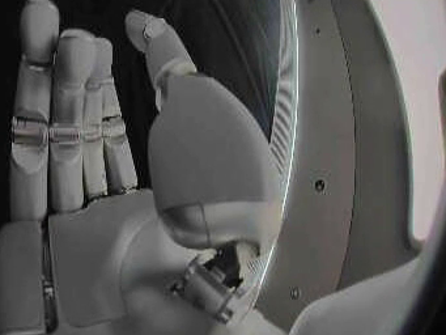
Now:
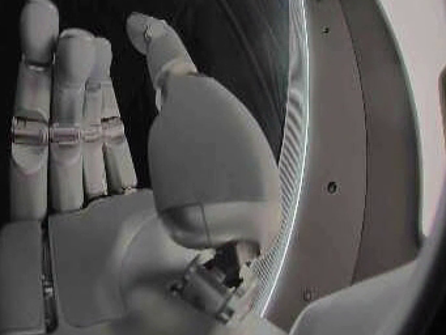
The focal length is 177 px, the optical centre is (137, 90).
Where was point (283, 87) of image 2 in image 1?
[272, 86]
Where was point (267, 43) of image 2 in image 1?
[257, 41]
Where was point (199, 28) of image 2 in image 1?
[187, 21]
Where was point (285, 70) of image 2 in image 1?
[275, 69]
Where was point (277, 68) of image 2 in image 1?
[267, 67]
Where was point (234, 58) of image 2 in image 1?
[223, 53]
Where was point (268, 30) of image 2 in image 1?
[259, 28]
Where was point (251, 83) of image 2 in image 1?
[240, 79]
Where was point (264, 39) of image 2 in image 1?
[254, 36]
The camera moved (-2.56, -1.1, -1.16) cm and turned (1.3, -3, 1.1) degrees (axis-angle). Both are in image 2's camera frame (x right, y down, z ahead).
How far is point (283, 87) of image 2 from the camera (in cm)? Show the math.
Same point in image 1: (272, 86)
Lens distortion: too large to triangulate
Depth: about 143.3 cm
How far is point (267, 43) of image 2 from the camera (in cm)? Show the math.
Same point in image 1: (257, 41)
Lens distortion: too large to triangulate
Depth: about 130.0 cm
